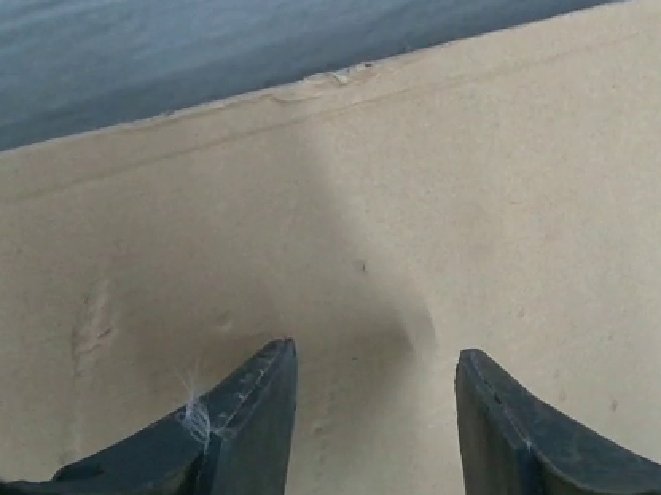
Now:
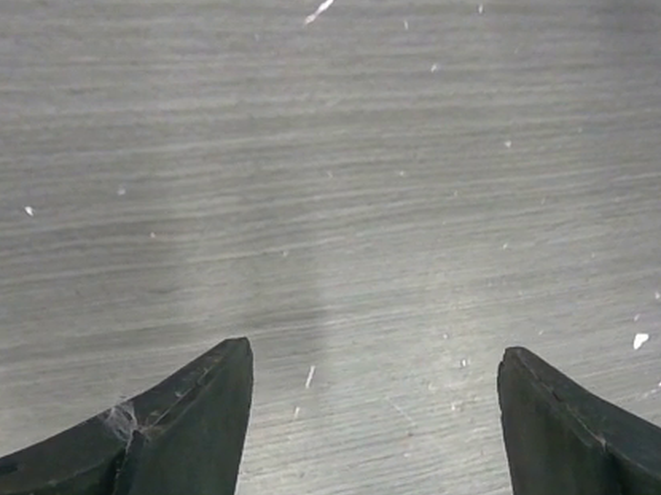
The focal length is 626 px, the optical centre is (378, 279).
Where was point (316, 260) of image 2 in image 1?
out of view
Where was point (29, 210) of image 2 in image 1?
out of view
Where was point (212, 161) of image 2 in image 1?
out of view
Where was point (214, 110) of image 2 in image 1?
out of view
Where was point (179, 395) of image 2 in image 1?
on the gripper
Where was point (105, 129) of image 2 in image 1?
out of view
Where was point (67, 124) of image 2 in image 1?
out of view
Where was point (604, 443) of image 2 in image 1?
on the gripper
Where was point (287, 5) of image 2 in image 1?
out of view
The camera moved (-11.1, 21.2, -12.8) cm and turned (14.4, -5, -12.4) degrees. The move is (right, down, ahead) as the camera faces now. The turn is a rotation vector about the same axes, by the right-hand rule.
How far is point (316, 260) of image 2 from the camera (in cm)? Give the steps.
In image 1: out of view, so can't triangulate
Depth: about 29.0 cm
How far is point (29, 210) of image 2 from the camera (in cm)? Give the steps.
In image 1: out of view, so can't triangulate
Depth: about 25.5 cm
